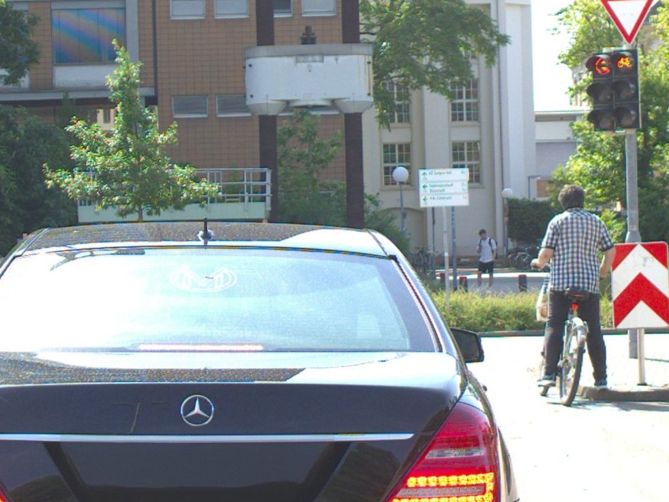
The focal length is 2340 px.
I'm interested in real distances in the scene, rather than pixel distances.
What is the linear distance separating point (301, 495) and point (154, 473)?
0.38 m

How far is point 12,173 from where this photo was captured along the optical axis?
201 ft

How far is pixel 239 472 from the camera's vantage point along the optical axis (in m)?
6.03

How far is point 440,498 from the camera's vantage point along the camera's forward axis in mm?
6104

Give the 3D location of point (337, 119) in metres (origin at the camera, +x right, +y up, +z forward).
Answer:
(0.09, 4.14, 74.25)

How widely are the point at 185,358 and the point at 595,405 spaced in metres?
14.0

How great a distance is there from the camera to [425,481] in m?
6.08

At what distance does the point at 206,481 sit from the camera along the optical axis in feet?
19.8

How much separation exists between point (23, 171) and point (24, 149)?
23.1 inches

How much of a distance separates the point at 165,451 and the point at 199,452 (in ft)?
0.29

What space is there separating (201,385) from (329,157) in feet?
227

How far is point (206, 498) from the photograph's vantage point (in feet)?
19.7

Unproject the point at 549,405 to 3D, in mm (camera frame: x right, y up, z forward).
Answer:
(1852, -1319, 20144)

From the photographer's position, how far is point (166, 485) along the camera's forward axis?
19.9 feet

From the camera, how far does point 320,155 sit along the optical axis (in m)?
73.8

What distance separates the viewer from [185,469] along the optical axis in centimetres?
604

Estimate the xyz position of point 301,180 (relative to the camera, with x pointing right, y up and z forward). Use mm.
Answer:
(-1019, 2122, 71024)
